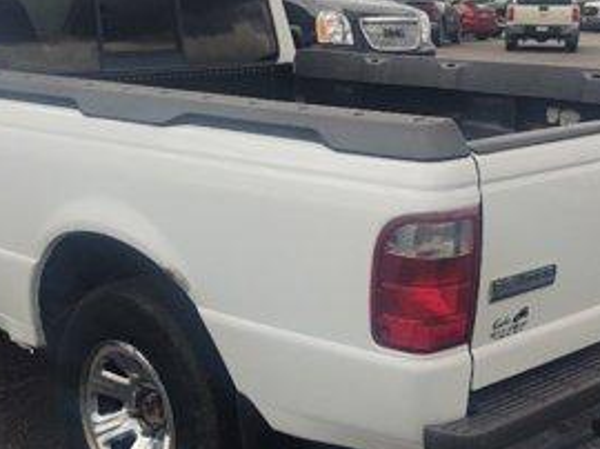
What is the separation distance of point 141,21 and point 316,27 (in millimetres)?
7927

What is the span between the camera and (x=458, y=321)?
8.51 feet

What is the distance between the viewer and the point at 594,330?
301 cm

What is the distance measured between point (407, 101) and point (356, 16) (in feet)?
26.1

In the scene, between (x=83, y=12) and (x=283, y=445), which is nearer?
(x=283, y=445)

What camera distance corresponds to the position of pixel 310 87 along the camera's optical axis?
5.22m

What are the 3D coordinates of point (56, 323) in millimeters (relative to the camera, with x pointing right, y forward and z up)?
(-826, 3631, -335)

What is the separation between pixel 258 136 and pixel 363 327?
59 centimetres

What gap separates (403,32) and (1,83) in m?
10.0

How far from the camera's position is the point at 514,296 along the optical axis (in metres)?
2.73

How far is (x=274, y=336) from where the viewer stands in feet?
9.12

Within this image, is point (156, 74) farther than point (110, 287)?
Yes

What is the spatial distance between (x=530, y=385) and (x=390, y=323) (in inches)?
20.4

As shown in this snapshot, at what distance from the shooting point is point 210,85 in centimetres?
481

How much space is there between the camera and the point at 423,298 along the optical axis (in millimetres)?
2532

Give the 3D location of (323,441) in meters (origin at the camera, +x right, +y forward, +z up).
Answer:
(0.06, 2.81, -0.56)

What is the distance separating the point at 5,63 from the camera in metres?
4.05

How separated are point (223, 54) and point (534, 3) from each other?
25.9 metres

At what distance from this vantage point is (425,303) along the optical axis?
8.31 ft

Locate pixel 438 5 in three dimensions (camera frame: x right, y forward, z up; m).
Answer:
(3.83, 30.13, 6.05)
